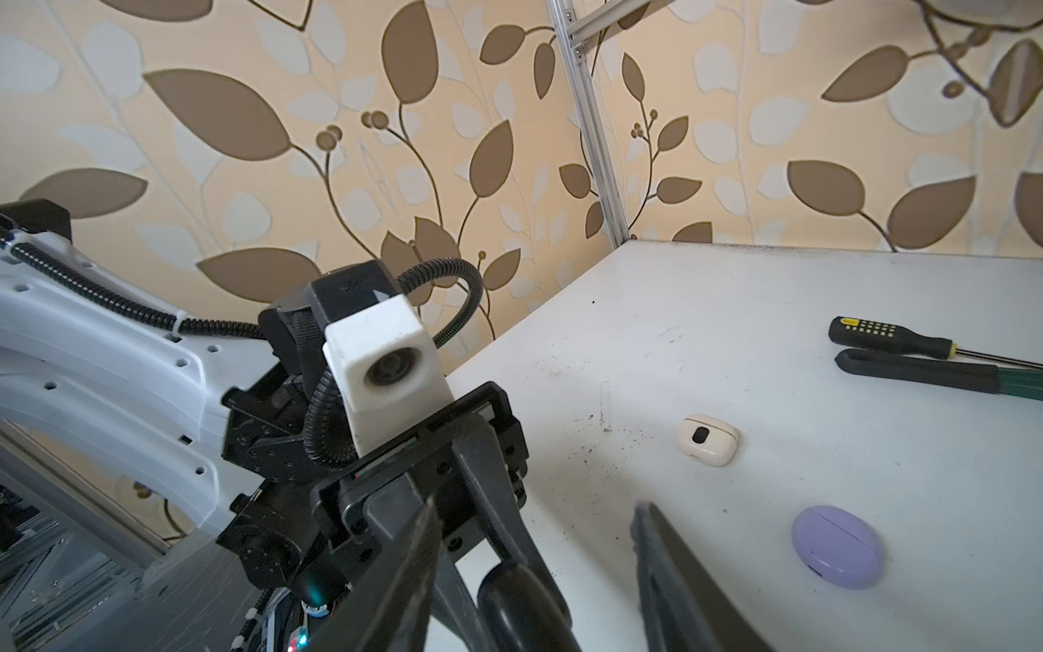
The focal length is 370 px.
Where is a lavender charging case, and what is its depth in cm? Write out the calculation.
Pixel: (838, 546)
Edge pixels: (819, 574), (859, 519)
Size in the image = sqrt((859 - 819)**2 + (574 - 519)**2) = 68 px
Real size ~ 4.7 cm
Distance from the camera = focal length * real size / size in the image = 370 * 4.7 / 68 = 25.6 cm
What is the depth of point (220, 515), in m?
0.279
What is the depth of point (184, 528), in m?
0.555
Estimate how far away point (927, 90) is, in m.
0.427
